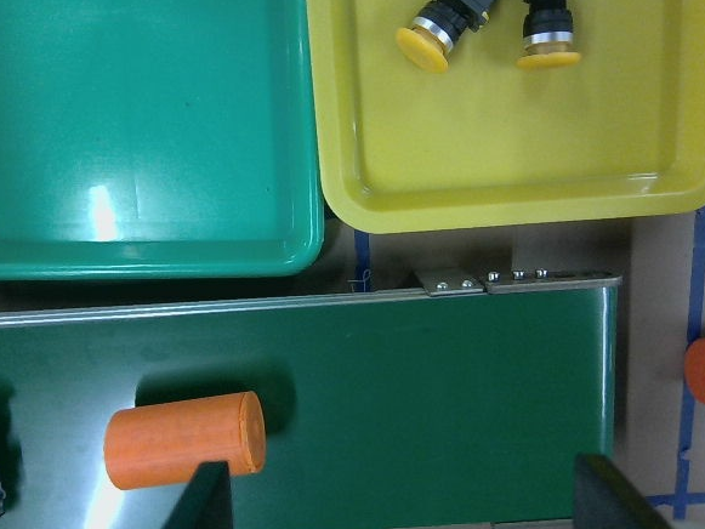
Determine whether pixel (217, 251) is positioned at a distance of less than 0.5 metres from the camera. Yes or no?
Yes
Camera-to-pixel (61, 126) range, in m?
0.370
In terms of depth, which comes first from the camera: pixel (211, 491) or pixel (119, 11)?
pixel (211, 491)
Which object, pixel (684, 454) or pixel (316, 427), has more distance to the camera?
pixel (684, 454)
